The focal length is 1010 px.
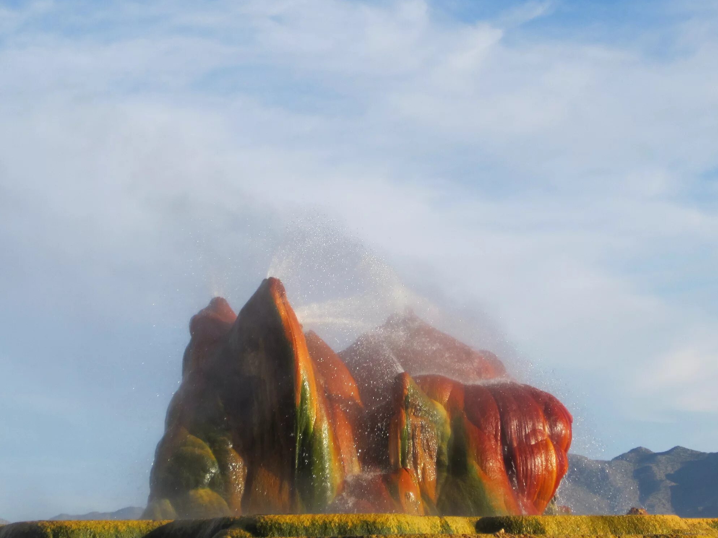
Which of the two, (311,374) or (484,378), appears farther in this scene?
(484,378)

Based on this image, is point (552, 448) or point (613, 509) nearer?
point (552, 448)

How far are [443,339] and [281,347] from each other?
511 cm

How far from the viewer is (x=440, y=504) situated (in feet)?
65.4

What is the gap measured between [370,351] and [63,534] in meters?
8.90

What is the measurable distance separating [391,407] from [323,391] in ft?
4.67

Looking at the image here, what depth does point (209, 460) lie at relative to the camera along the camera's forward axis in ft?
61.4

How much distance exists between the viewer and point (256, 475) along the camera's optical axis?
740 inches

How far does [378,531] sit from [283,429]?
18.4ft

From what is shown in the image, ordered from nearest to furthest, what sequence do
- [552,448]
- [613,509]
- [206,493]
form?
[206,493] < [552,448] < [613,509]

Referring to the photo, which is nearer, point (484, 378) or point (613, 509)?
point (484, 378)

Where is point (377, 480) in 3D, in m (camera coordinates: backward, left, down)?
(-18.82, -0.34, 3.97)

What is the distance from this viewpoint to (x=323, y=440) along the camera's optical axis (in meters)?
18.6

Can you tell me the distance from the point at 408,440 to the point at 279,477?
2.78 m

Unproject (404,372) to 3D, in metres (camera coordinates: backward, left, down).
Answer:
(-20.65, -0.93, 2.13)

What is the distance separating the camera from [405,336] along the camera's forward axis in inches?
890

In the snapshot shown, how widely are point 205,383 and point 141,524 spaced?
5683 mm

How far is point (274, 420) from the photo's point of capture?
18756 mm

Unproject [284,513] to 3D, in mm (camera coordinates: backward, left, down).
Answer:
(-17579, 1307, 4284)

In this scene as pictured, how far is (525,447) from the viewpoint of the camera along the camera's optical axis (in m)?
21.3

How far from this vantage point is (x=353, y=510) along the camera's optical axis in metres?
18.0

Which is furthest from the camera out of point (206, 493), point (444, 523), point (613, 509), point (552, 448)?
point (613, 509)

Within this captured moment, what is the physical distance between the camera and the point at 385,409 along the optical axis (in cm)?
2008
